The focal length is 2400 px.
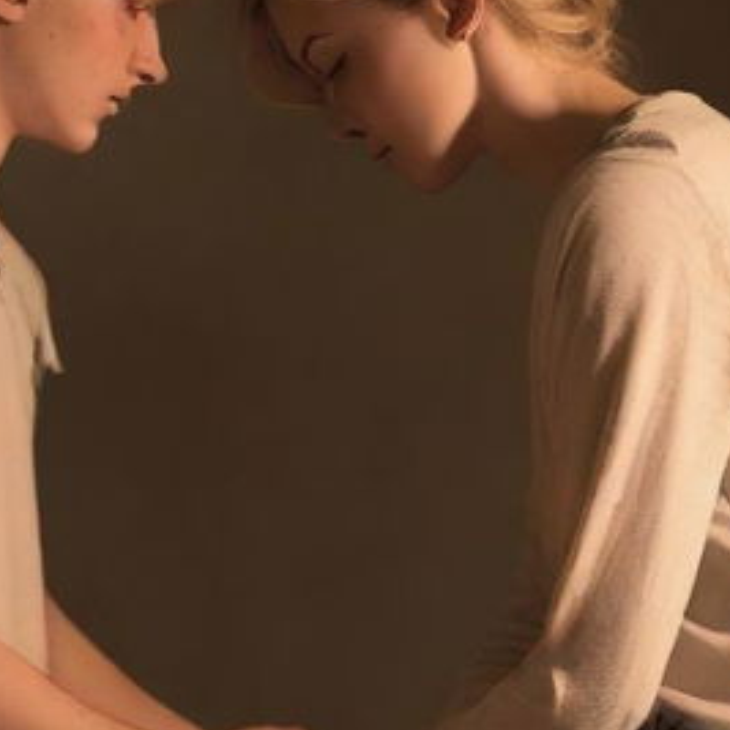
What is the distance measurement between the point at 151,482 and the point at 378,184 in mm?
462

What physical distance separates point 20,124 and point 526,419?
978 mm

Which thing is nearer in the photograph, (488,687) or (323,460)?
(488,687)

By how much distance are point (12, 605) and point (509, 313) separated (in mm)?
1018

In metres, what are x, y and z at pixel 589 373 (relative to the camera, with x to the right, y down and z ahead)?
(0.14, 0.01, 1.50)

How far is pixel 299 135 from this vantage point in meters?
2.80

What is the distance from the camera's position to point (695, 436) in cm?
148

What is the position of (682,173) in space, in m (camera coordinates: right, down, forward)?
(0.20, -0.12, 1.53)

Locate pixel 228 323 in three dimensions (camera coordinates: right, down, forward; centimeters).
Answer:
(-16, -5, 282)

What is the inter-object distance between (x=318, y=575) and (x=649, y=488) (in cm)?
132

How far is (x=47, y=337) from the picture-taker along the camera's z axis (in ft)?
6.36

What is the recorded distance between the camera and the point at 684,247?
1504 millimetres

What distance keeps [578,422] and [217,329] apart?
1.35 m

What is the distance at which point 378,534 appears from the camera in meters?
2.73

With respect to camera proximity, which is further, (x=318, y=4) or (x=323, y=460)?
(x=323, y=460)

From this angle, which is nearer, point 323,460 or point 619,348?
point 619,348

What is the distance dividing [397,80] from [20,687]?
499 mm

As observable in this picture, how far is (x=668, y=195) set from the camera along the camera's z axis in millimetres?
1514

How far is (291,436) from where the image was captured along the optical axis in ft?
9.14

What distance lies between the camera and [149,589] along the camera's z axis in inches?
113

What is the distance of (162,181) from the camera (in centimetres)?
287
